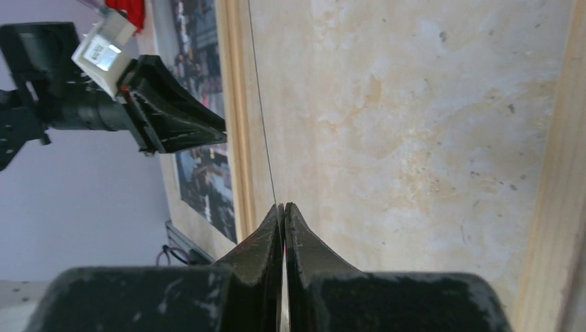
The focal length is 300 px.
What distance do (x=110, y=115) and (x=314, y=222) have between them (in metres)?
0.260

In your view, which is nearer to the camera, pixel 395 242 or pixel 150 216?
pixel 395 242

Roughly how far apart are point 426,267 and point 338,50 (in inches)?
6.98

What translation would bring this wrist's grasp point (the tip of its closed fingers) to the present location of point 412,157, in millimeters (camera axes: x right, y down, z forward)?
(86, -28, 57)

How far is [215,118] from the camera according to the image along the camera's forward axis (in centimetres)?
37.6

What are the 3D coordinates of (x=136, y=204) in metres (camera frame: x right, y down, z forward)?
(-0.423, 0.098, 0.801)

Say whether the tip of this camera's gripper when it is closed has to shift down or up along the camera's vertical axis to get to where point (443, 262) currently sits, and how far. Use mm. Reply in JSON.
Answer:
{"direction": "down", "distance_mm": 44}

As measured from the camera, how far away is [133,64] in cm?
32.0

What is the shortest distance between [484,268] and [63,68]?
43.0cm

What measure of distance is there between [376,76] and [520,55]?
0.087 m

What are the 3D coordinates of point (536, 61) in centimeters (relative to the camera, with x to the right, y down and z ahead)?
(11.8, -5.2, 14.3)

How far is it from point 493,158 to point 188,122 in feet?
1.011

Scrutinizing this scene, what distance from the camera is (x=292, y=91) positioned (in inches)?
11.53

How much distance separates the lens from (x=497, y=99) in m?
0.159

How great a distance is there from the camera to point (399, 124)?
20.9 cm

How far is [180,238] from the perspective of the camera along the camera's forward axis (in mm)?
762

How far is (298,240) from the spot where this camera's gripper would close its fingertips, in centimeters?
5.4

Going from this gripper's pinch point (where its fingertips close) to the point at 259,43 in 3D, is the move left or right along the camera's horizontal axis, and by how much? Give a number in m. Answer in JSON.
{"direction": "left", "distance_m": 0.032}

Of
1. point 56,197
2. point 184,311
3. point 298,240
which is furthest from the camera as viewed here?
point 56,197

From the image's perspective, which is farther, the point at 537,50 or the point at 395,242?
the point at 395,242

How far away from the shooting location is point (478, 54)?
0.531ft

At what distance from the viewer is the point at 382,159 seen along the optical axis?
0.226m

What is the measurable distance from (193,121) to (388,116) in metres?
0.238

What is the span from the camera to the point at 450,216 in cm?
19.3

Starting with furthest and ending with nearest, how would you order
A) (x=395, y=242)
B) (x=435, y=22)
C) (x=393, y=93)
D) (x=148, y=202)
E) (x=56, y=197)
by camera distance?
1. (x=148, y=202)
2. (x=56, y=197)
3. (x=395, y=242)
4. (x=393, y=93)
5. (x=435, y=22)

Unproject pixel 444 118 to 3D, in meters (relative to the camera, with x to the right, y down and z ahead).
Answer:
(0.094, -0.031, 0.184)

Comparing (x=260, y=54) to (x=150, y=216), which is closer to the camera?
(x=260, y=54)
